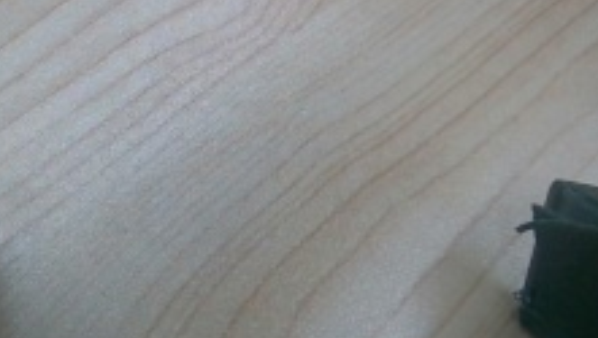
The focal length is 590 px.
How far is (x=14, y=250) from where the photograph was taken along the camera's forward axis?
9.1 cm

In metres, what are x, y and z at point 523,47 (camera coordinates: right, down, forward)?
(0.043, -0.024, 0.128)

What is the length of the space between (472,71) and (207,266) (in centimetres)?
6.5

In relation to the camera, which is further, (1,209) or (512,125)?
(512,125)

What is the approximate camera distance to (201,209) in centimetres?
10.0

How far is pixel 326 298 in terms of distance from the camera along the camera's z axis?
9.7 centimetres

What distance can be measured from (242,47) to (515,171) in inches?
2.18

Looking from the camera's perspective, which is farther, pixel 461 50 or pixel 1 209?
pixel 461 50

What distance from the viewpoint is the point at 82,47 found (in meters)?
0.111

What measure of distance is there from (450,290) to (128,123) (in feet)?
0.207

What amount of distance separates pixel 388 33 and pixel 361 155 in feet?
0.094

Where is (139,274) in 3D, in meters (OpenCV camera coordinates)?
(-0.026, 0.017, 0.093)

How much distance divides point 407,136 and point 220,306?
1.86 inches

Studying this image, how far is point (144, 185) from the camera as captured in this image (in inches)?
3.96

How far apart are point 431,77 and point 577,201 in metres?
0.047

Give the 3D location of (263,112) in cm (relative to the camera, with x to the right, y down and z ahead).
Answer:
(-0.7, -1.0, 11.1)

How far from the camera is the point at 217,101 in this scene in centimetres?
11.1

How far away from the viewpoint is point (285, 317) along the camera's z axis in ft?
0.310

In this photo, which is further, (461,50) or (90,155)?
(461,50)

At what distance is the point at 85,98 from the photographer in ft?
0.349

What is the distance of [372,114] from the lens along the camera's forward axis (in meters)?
0.115
